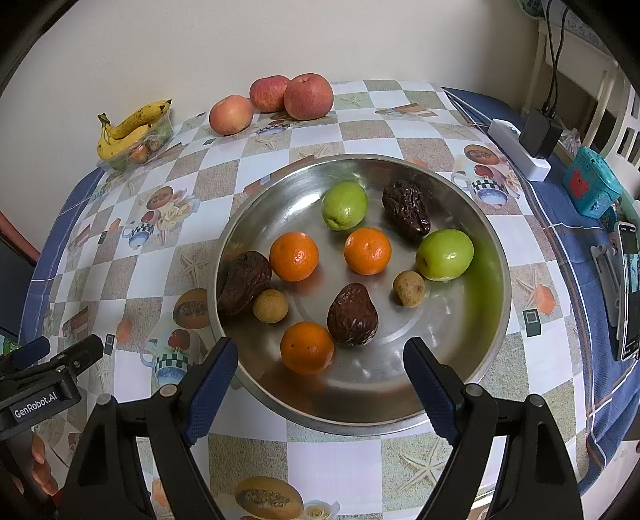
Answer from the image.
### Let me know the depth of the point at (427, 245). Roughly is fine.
around 0.17 meters

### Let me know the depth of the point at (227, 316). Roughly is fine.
around 0.17 meters

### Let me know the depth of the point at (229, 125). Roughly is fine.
around 0.31 meters

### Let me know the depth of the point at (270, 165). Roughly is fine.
around 0.27 meters

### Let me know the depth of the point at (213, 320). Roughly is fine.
around 0.16 meters

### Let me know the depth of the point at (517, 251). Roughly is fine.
around 0.19 meters

